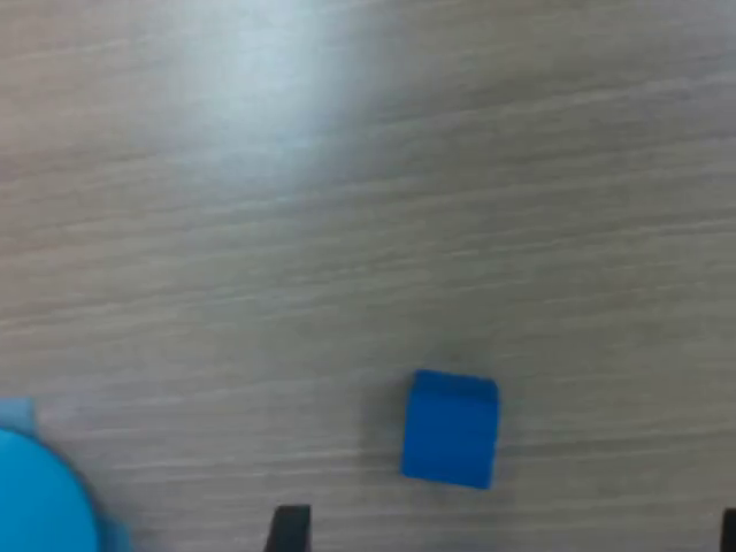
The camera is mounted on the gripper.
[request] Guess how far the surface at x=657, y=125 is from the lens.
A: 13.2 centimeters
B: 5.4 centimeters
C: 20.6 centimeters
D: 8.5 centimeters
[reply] C: 20.6 centimeters
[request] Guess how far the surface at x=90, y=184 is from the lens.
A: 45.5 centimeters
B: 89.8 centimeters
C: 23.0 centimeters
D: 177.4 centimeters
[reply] C: 23.0 centimeters
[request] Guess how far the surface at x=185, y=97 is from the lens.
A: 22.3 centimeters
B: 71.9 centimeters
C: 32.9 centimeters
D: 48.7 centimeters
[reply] A: 22.3 centimeters
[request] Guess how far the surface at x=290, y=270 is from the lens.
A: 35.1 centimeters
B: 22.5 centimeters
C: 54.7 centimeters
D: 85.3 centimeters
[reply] B: 22.5 centimeters
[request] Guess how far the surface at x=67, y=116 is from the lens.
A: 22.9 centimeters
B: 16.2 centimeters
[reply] A: 22.9 centimeters
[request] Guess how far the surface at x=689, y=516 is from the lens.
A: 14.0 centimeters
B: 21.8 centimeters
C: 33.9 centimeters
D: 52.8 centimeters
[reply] B: 21.8 centimeters
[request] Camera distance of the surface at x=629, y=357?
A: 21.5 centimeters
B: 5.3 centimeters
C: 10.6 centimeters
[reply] A: 21.5 centimeters
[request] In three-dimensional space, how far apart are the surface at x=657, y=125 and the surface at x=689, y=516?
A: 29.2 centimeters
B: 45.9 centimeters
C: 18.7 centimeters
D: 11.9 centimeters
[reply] D: 11.9 centimeters
